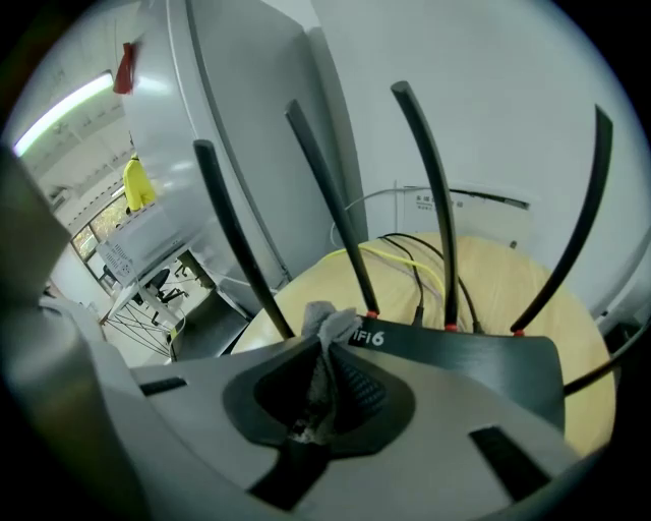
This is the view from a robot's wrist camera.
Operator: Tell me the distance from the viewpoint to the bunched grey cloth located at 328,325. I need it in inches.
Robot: Roughly 4.5 inches.
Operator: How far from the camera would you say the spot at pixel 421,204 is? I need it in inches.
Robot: Roughly 12.7 inches.
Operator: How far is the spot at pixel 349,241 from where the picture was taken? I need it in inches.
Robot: Roughly 4.5 inches.
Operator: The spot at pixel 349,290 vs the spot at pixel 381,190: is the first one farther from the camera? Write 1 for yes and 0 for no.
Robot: 0
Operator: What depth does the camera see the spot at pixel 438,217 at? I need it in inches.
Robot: Roughly 3.2 inches.
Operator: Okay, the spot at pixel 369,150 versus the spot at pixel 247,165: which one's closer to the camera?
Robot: The spot at pixel 247,165.
